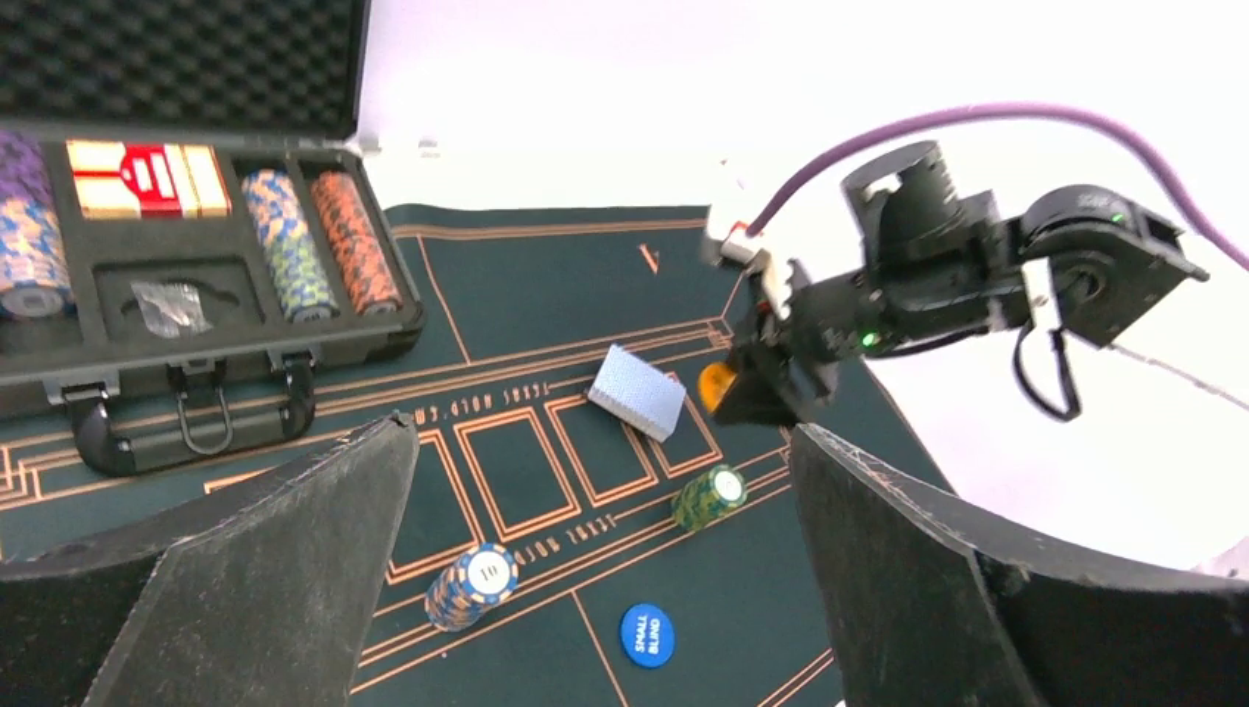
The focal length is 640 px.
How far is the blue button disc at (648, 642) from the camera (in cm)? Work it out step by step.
Physical span ≈ 4.8 cm
Opposite edges: (648, 604), (648, 667)
Span in pixels = 667 - 604 = 63 px
Depth = focal length * physical span / span in pixels = 640 * 4.8 / 63 = 48.8 cm
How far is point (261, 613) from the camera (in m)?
0.09
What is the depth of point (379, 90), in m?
0.65
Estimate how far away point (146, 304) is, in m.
0.43
